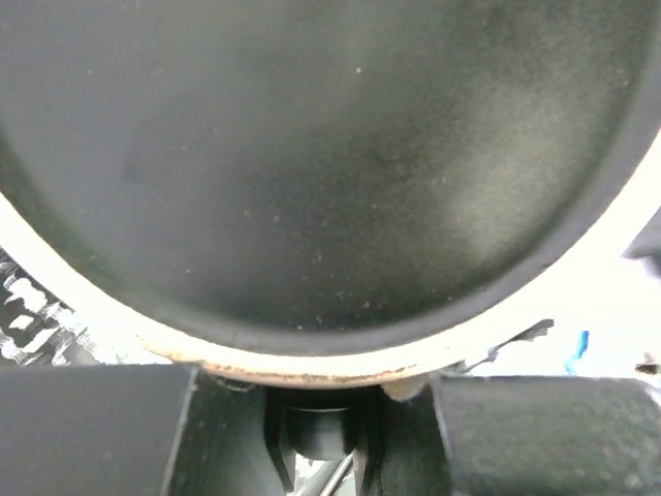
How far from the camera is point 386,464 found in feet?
0.208

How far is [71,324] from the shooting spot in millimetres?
359

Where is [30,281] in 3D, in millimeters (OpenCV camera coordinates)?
(-263, 26, 347)

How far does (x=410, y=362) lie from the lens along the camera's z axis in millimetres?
64

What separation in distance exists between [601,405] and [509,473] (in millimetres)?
10

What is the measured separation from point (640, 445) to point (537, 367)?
0.887 meters

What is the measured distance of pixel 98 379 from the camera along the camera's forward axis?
0.033 metres

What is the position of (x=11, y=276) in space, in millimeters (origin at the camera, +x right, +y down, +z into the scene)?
(-273, 21, 340)

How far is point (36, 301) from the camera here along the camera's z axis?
347mm

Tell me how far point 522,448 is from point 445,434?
0.011 metres

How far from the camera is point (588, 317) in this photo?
22.68 inches

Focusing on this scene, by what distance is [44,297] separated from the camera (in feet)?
1.152

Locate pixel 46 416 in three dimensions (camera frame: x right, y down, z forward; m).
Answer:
(-0.022, 0.013, 0.031)

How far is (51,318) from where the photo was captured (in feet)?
1.149

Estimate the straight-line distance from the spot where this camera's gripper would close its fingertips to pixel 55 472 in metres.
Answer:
0.122

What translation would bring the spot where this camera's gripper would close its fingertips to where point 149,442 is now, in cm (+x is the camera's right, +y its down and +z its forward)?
(-1.2, -0.5, -11.9)

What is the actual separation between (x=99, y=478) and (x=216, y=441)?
0.69 inches

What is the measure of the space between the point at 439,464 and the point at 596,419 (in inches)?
0.73

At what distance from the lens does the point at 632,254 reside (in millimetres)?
258

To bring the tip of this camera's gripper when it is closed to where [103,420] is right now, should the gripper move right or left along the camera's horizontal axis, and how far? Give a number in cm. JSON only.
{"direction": "left", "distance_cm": 1.6}
